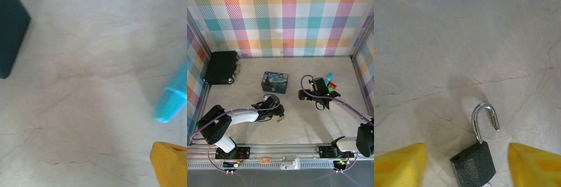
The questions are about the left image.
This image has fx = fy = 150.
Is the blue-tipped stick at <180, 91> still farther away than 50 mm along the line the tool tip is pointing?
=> Yes
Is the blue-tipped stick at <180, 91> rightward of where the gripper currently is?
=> Yes
